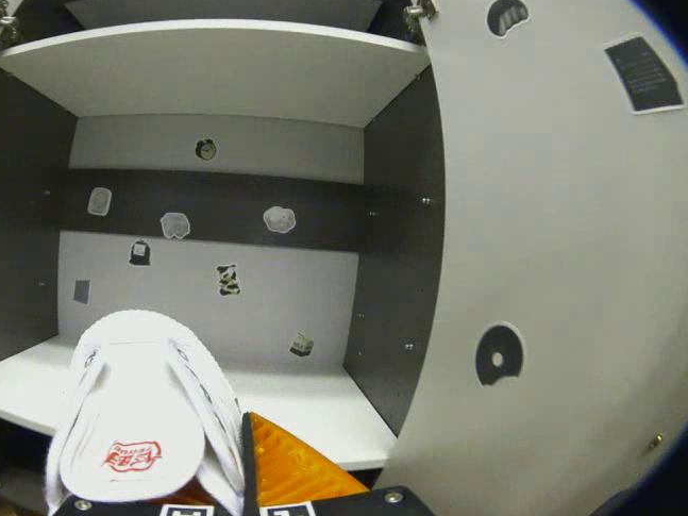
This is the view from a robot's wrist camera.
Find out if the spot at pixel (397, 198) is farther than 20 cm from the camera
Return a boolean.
true

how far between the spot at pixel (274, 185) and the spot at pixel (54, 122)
about 37.2 cm

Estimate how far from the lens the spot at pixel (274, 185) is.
about 50.4 cm

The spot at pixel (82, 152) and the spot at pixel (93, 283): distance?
about 25.5 cm

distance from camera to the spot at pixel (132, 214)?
about 44.4 cm

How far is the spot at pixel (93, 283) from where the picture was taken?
about 43.2 cm

